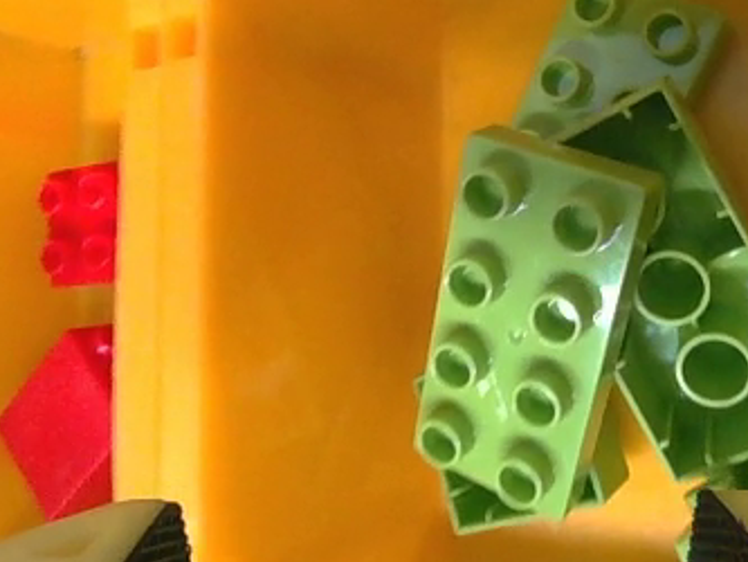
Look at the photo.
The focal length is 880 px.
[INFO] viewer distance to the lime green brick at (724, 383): 15.0 cm.
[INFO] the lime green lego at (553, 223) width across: 3.1 cm.
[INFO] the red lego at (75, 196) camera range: 23.0 cm.
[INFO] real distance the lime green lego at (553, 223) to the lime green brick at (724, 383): 4.4 cm.
